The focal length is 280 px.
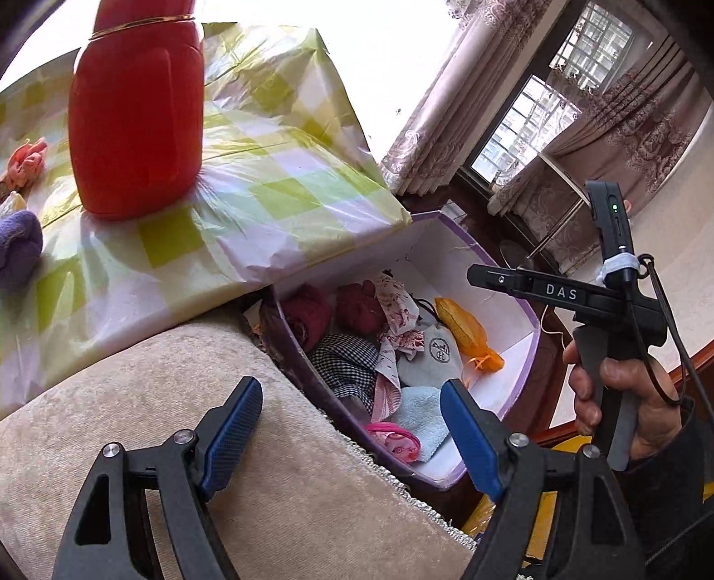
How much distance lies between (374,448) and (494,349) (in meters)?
0.319

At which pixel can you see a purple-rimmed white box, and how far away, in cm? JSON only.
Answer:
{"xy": [531, 320], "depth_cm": 35.7}

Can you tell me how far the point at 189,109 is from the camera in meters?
0.151

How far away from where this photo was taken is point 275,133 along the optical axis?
32.9cm

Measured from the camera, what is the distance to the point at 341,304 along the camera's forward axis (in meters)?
0.344

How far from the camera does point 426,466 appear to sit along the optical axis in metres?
0.243

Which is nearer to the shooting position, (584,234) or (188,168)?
(188,168)

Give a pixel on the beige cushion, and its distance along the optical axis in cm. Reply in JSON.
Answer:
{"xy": [294, 477], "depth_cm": 9.3}

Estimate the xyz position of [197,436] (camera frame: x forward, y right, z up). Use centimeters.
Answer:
(6.7, -4.9, -4.4)

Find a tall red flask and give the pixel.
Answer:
[137,115]

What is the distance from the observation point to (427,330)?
36.0 cm

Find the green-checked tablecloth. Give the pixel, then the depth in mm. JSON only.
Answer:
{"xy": [263, 174], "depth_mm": 266}

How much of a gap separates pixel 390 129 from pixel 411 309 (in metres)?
1.187

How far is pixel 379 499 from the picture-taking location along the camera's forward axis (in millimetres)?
105

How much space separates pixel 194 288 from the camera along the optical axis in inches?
6.63

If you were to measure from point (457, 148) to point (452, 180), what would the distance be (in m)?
0.762

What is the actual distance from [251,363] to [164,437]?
7.0 centimetres

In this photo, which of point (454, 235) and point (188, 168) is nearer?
point (188, 168)

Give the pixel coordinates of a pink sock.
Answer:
(25, 160)

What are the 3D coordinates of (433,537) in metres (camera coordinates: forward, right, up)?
(0.095, 0.040, -0.123)

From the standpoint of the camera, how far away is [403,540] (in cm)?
8.8

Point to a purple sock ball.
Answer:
(12, 246)

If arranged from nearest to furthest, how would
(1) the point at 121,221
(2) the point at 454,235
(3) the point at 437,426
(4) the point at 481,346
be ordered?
(1) the point at 121,221, (3) the point at 437,426, (4) the point at 481,346, (2) the point at 454,235
